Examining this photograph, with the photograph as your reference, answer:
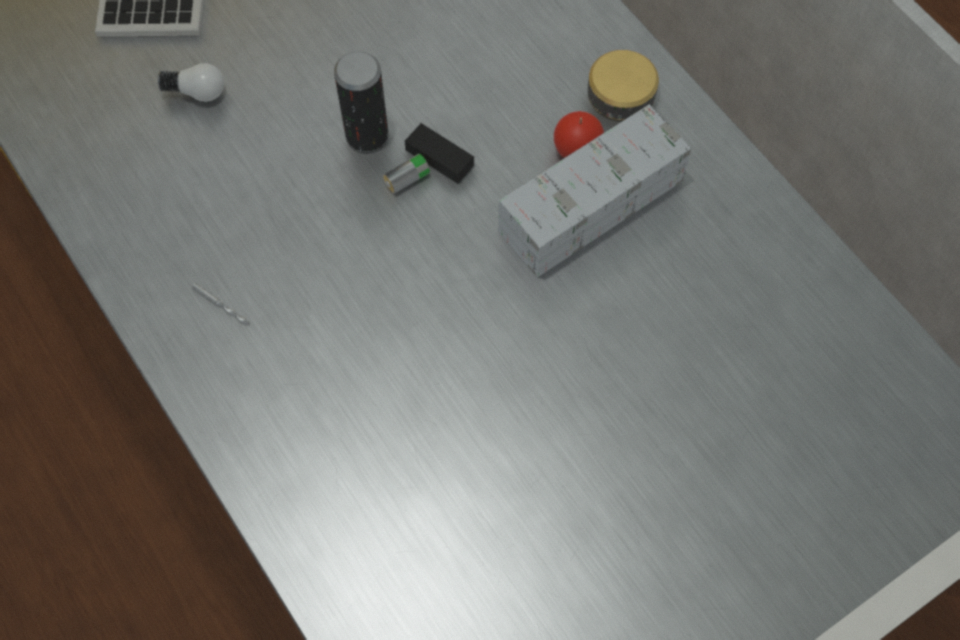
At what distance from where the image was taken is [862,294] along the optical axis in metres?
1.422

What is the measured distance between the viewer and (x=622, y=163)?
141.2 cm

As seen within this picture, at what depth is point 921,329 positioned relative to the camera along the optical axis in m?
1.403

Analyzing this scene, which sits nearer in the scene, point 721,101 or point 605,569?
point 605,569

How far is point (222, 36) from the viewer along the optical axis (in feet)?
5.181

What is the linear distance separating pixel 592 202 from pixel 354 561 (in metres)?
0.470

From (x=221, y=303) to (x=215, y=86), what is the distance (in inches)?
11.10

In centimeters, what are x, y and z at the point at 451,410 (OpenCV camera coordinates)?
(-3.1, 9.9, 136.3)

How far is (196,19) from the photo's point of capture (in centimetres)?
157.3

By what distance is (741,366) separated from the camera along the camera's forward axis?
1.384m

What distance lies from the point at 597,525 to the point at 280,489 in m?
0.338

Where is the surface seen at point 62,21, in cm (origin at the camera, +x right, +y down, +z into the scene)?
(-53.3, -38.1, 159.0)

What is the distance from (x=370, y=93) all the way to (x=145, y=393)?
1.139 m

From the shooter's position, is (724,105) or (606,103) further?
(724,105)

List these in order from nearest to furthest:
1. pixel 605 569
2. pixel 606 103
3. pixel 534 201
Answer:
pixel 605 569
pixel 534 201
pixel 606 103

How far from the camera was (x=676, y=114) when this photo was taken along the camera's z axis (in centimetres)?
152.7

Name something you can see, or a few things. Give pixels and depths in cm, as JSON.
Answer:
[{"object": "bulb", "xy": [193, 81], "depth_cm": 150.1}]

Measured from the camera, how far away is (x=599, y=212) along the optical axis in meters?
1.396
